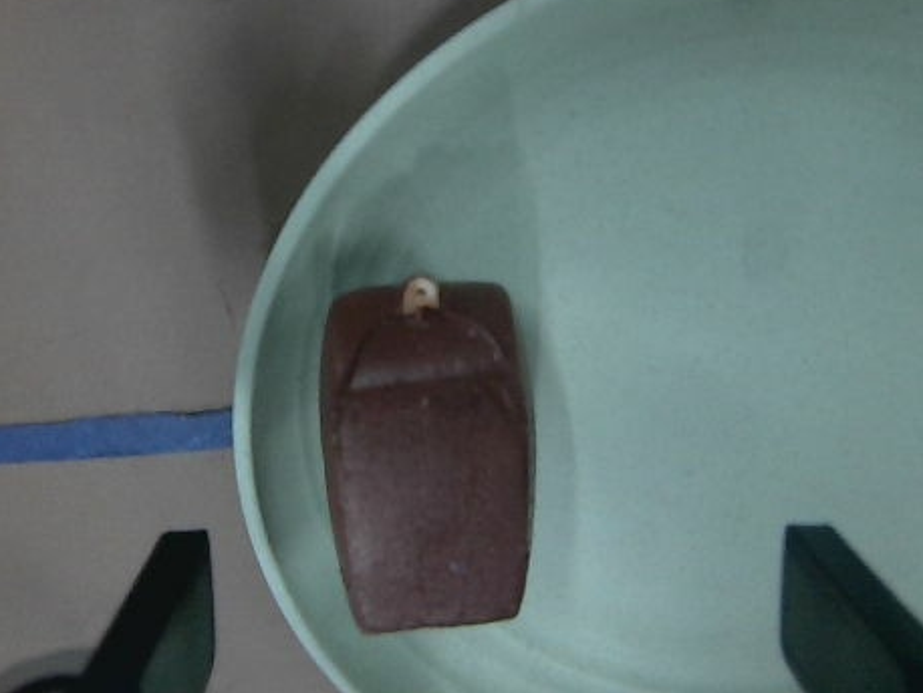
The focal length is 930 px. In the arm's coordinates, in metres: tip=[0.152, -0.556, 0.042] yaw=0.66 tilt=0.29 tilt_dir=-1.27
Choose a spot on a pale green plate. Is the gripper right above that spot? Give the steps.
Pale green plate: pixel (746, 156)
Spot straight below the gripper: (490, 549)
Offset right in the picture ≈ 0.044 m
Offset up in the picture ≈ 0.061 m
Picture right, in the arm's axes = (cos(yaw), sin(yaw)) = (cos(0.66), sin(0.66)) = (0.790, 0.613)
Picture up, in the arm's axes = (-sin(yaw), cos(yaw)) = (-0.613, 0.790)
Move = offset right × picture right + offset up × picture up = 0.044 × (0.790, 0.613) + 0.061 × (-0.613, 0.790) = (-0.003, 0.075) m
New position = tip + move = (0.152, -0.556) + (-0.003, 0.075) = (0.149, -0.481) m
Length of the move = √((-0.003)² + 0.075²) = 0.075 m
Lined up (within 0.02 m)? 0.075 ≥ 0.02, so no
